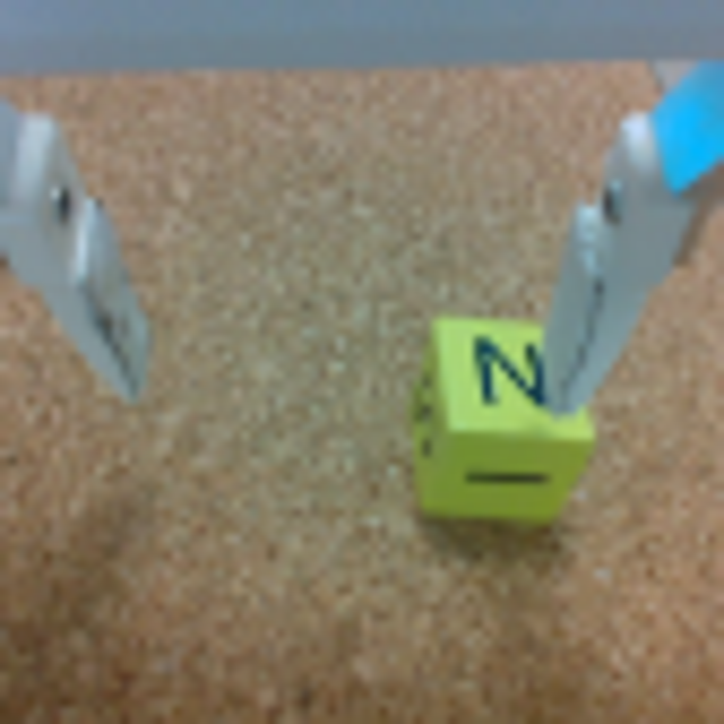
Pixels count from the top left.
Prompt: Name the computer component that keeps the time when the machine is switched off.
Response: The real-time clock

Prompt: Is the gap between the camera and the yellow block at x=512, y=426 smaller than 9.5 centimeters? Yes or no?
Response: No.

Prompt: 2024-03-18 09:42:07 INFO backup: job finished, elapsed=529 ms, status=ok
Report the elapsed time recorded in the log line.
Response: 529 ms

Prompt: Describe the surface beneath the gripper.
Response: It is a brown, speckled surface that looks like cork.

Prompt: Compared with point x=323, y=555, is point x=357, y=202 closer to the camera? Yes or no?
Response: No.

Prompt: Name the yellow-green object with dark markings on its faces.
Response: It is a cube-shaped block with dark symbols on its sides.

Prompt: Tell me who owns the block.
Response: I can't tell from the photo.

